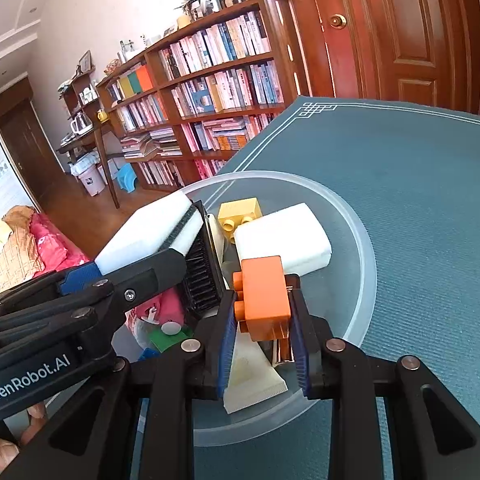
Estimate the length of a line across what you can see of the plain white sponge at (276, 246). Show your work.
Actual size ≈ 5.9 cm
Edges: (239, 259), (324, 231)
Size in pixels = √((324 - 239)² + (259 - 231)²) = 89 px
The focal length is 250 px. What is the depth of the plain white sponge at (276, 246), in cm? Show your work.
Depth = focal length × actual size / size in pixels = 250 × 5.9 / 89 = 16.6 cm
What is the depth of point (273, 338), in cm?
11.2
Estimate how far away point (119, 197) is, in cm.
215.7
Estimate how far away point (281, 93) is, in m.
0.948
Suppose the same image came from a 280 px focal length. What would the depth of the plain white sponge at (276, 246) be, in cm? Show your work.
Depth = focal length × actual size / size in pixels = 280 × 5.9 / 89 = 18.6 cm
